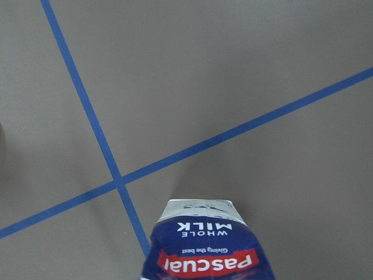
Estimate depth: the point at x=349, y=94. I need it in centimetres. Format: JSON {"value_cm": 31.5}
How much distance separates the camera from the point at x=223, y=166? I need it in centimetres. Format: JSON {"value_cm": 31.5}
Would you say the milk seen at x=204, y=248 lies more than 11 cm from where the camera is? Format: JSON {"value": true}
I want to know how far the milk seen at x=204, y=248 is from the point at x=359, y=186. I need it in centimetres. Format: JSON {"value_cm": 22.8}
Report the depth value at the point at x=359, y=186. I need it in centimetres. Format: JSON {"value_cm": 30.9}
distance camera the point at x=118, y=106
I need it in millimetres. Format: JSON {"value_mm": 322}
